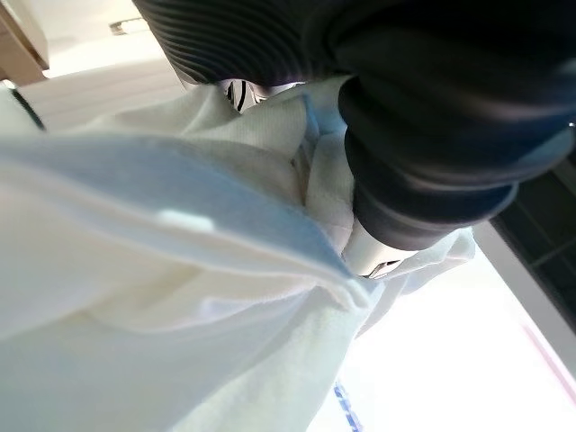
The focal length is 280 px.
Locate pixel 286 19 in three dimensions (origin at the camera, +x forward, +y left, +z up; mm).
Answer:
(79, 2, 60)

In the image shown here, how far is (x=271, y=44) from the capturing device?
89 millimetres

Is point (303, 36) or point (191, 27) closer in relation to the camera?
point (303, 36)

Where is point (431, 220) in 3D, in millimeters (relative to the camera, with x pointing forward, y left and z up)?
(72, -35, 3)

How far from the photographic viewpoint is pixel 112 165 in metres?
0.093

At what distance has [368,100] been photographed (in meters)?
0.062

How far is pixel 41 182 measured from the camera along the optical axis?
0.086 m

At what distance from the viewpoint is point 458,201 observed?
0.070 metres

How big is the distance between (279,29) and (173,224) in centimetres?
6.7

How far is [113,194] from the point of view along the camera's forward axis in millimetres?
90

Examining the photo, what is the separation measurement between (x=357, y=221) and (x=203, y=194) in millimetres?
50

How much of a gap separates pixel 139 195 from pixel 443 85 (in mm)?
89

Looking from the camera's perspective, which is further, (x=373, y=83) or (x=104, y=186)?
(x=104, y=186)

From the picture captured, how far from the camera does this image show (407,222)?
78 mm

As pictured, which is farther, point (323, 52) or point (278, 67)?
point (278, 67)

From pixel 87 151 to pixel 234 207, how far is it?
52 mm

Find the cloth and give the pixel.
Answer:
(136, 298)

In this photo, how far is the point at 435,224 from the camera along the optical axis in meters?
0.074
